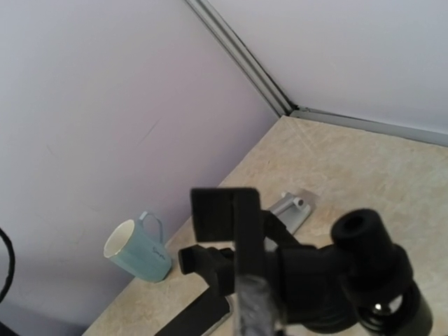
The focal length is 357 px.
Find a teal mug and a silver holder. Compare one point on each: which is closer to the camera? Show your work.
Teal mug: at (136, 250), depth: about 59.7 cm
Silver holder: at (292, 211), depth: about 53.1 cm
Comparison: 53.1 < 59.7
Closer: silver holder
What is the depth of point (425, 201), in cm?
39.2
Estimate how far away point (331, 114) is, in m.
0.681
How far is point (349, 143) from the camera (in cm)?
56.1
